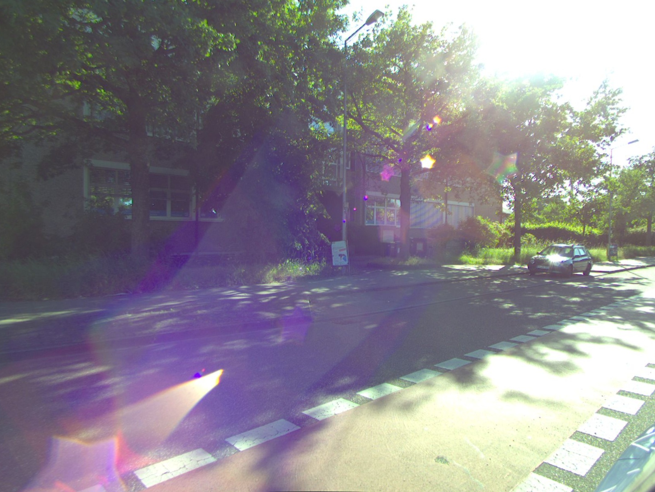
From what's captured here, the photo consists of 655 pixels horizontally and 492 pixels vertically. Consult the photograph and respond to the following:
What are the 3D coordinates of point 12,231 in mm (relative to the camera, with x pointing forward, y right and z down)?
(10188, -8060, -371)

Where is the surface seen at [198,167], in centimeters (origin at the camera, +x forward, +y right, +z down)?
(1677, -536, -314)

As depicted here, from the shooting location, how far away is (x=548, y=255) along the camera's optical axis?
18.3m

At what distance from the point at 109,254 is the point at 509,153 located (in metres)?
14.8

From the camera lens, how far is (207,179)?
18256 millimetres

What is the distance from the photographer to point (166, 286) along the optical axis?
1020 cm

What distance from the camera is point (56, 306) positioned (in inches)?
300

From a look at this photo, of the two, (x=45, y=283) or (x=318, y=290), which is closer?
(x=45, y=283)

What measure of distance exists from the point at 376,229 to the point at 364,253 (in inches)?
77.6

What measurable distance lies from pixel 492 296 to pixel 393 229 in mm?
14163

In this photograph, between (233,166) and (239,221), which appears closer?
(239,221)

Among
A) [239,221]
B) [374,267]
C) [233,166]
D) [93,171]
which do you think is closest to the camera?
[239,221]

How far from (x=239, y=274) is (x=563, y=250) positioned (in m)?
16.6

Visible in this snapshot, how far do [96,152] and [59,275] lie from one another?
1034 cm

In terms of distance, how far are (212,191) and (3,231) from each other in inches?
350

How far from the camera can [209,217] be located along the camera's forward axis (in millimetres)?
20903

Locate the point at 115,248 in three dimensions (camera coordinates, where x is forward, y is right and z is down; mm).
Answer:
(11534, -6084, 71)

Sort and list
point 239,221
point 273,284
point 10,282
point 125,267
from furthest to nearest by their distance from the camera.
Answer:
point 239,221 → point 273,284 → point 125,267 → point 10,282

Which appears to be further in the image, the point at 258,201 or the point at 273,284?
the point at 258,201

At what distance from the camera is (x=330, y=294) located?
10.7 metres

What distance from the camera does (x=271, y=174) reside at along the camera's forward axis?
1462 cm

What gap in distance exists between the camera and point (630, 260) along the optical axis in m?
28.7

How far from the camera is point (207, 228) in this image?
20.7 meters
